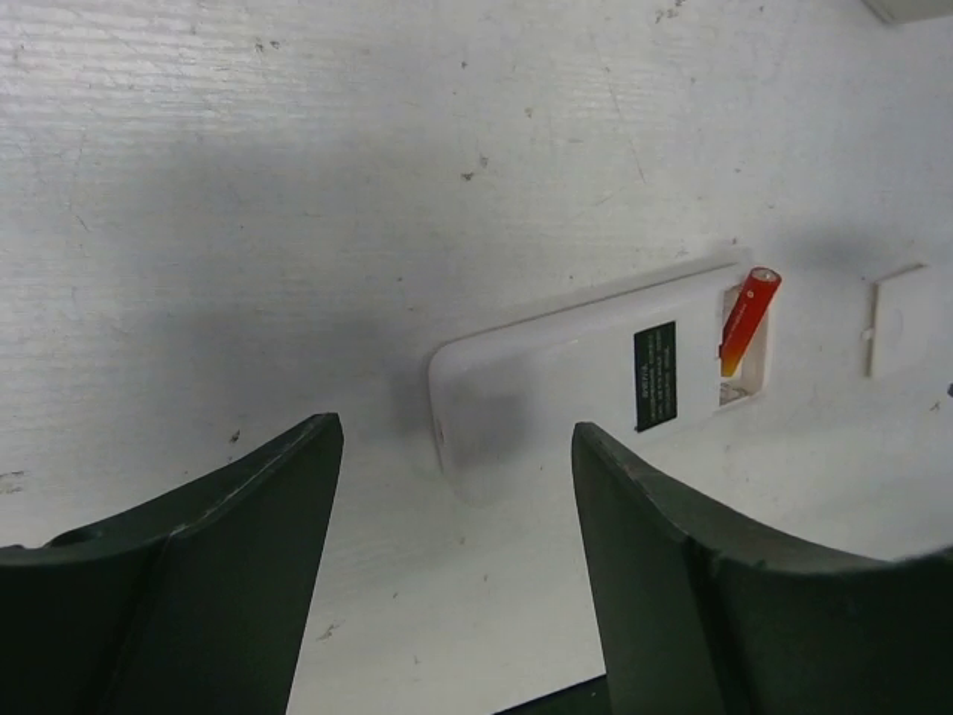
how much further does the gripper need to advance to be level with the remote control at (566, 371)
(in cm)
roughly 3.1 cm
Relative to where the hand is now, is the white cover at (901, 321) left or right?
right
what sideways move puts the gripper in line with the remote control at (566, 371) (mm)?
33 mm right
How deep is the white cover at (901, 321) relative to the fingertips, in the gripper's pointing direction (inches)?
roughly 4.2 in
